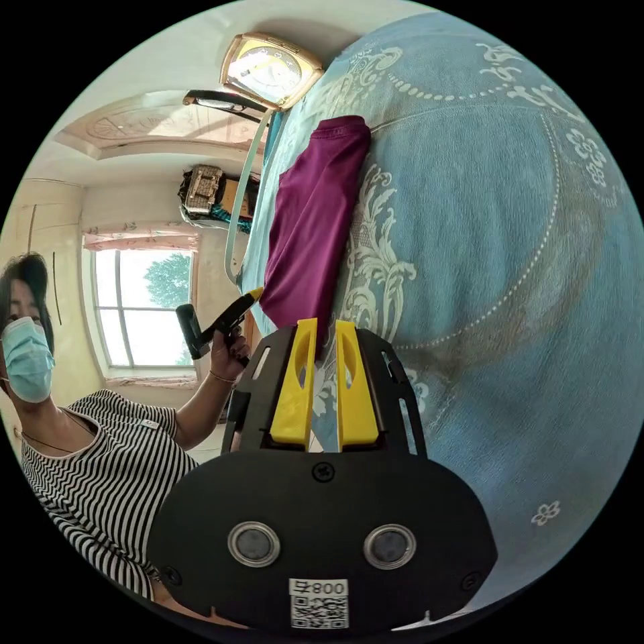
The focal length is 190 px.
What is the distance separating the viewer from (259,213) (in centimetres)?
67.2

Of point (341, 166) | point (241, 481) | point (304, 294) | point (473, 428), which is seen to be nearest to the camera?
point (241, 481)

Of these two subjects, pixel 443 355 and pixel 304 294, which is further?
pixel 304 294

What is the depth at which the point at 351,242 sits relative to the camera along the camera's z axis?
0.214 metres

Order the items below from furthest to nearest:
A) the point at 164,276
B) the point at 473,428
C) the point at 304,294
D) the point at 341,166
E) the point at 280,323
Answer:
1. the point at 164,276
2. the point at 280,323
3. the point at 304,294
4. the point at 341,166
5. the point at 473,428

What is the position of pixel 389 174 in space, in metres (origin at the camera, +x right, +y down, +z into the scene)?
(0.073, -0.163, 0.156)

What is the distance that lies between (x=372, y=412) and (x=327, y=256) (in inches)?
8.18

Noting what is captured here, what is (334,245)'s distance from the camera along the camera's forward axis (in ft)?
0.737

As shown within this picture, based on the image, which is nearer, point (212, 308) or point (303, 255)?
point (303, 255)

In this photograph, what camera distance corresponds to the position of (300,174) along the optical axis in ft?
0.924

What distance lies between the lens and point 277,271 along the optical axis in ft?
1.180

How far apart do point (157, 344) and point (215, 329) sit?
392.6cm

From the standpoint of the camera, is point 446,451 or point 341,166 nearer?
point 446,451

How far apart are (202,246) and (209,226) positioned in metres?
0.616

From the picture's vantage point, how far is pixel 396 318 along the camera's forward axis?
16.2 cm

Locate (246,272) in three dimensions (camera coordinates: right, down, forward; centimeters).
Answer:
(-32.9, -23.6, 77.7)

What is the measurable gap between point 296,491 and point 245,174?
101.2cm

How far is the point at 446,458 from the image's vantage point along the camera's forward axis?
0.351ft

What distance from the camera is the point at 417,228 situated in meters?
0.138

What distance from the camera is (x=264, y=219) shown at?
0.589 metres

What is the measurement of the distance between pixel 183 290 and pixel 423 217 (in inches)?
143.07

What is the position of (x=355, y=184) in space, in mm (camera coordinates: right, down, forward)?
(43, -178, 197)

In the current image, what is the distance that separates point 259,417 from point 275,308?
0.328m
